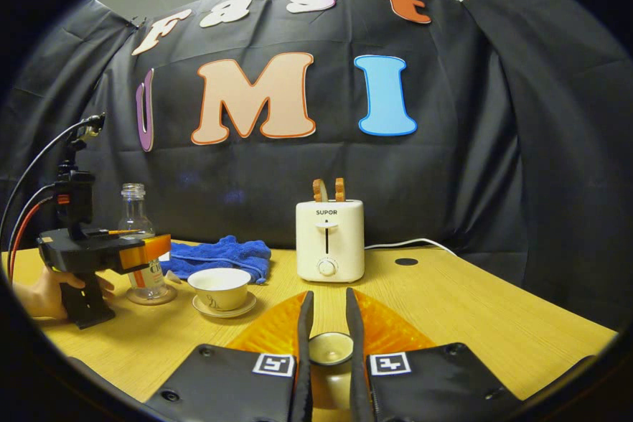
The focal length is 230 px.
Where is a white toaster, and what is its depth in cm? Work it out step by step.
Pixel: (329, 220)
Opposite edges: (296, 242), (363, 240)
Apparent span = √((363 − 296)² + (242 − 240)²) = 67 px
Physical span ≈ 12.4 cm
Distance = focal length × physical span ÷ apparent span = 230 × 12.4 ÷ 67 = 42.6 cm
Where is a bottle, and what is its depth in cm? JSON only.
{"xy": [148, 283], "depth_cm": 23.9}
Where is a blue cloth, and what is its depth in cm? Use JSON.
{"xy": [227, 254], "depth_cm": 40.2}
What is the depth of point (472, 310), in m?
0.238
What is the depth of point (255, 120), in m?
0.599
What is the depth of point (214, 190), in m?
0.634
